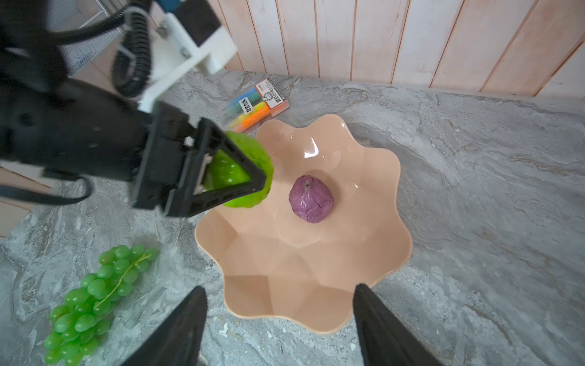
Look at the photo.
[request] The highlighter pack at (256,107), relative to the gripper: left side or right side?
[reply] left
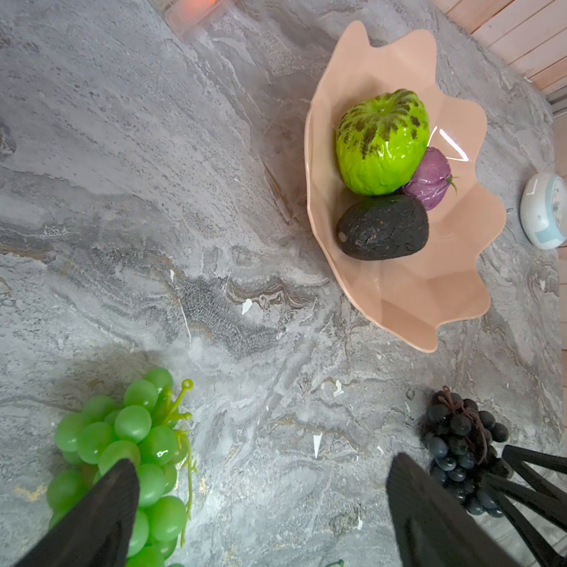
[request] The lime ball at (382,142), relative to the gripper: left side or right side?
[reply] right
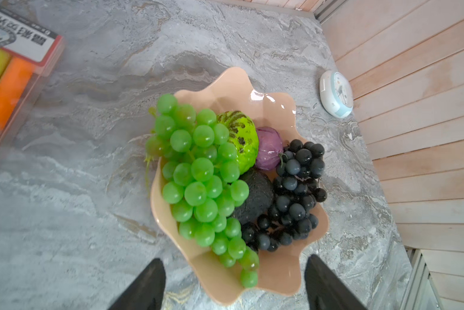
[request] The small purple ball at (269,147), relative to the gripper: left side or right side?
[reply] right
